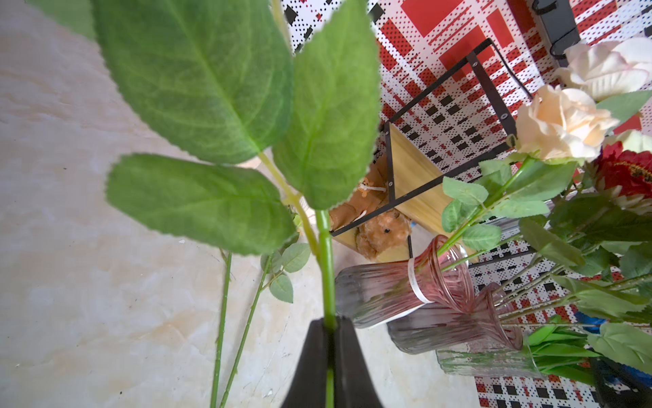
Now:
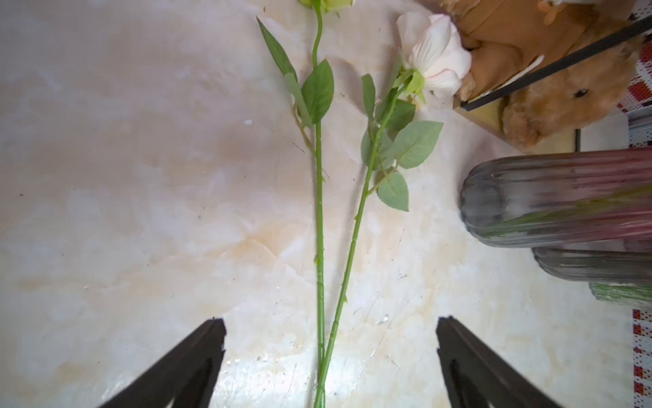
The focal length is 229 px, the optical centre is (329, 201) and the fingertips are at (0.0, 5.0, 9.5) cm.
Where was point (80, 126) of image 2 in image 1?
[59, 243]
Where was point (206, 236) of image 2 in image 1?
[132, 321]
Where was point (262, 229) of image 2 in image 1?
[178, 317]
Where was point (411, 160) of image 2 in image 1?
[293, 267]
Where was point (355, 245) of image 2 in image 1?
[249, 329]
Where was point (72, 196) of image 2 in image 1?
[34, 291]
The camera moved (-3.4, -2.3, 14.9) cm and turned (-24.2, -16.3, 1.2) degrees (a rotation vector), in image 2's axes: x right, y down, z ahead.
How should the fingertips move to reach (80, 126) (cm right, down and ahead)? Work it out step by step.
Same point in image 1: (59, 243)
Lens distortion: small
With the camera's turn undone = (59, 243) rotated by (24.2, 16.3, -1.2) degrees = (176, 150)
Shift in x = 176 - 80 = 96 px
Pixels from centre = 176 - 329 = -153 px
Depth = (focal length * move right - pixels from centre * move ahead) / shift = (229 * (-3.4) - (-153) * 14.9) / 96 = (-778.6 - (-2279.7)) / 96 = 1501.1 / 96 = 15.6 cm
Right of the camera: about -17.0 cm
Down from the camera: about -4.8 cm
From the fingertips = (right, down, depth) - fingertips = (-17.0, -4.8, 15.6) - (0.0, 5.0, 9.5) = (-17.0, -9.8, 6.1) cm
Is that point where the fingertips would close? no
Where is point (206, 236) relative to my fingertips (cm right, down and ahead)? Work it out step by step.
Same point in image 1: (132, 321)
Lens distortion: small, but non-square pixels can throw off triangulation
Estimated depth: about 18.1 cm
Right of the camera: about -9.7 cm
Down from the camera: about 2.6 cm
From the fingertips = (right, down, depth) - fingertips = (-9.7, 2.6, 18.1) - (0.0, 5.0, 9.5) = (-9.7, -2.4, 8.6) cm
Is that point where the fingertips would close? no
